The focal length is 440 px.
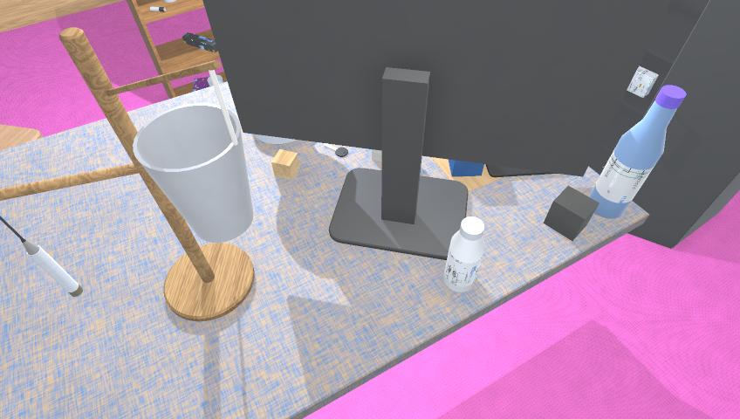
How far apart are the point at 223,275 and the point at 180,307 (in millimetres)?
74

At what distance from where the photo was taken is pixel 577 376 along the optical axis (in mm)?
1439

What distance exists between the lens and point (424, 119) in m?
0.565

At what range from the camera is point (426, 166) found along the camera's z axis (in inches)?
32.69

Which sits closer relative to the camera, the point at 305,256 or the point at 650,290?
the point at 305,256

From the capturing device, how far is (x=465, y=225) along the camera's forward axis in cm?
57.2

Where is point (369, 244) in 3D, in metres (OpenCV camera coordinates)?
(-0.001, 0.056, 0.705)

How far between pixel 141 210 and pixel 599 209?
78.2 centimetres

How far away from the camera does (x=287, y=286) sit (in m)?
0.669

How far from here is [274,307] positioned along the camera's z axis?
0.647 m

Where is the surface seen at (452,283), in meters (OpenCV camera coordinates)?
(0.121, 0.108, 0.648)

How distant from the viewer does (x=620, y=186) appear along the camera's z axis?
68.8 cm

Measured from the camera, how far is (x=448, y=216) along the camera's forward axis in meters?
0.739

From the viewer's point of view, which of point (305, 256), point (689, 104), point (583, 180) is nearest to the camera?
point (305, 256)

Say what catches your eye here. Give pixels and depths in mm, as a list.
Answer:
- bottle (635,155): 641 mm
- cup (204,185): 341 mm
- block (285,164): 789 mm

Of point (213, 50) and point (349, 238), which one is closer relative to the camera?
point (349, 238)

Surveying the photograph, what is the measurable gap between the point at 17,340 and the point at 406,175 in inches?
23.46

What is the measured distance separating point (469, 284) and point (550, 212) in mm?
192
